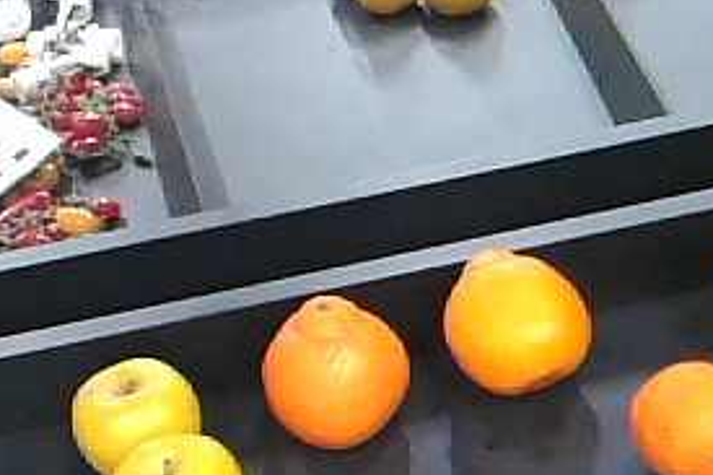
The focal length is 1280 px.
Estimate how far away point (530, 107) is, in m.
1.14
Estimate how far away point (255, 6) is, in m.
1.36
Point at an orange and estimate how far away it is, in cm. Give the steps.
Pixel: (514, 320)
Edge pixels: (462, 272), (565, 375)
Size in the image = √((565 − 462)² + (375 − 272)²) = 146 px
True size ≈ 9.2 cm
Distance = focal length × true size / size in the image = 1280 × 9.2 / 146 = 80.7 cm
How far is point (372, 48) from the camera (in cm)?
126.0
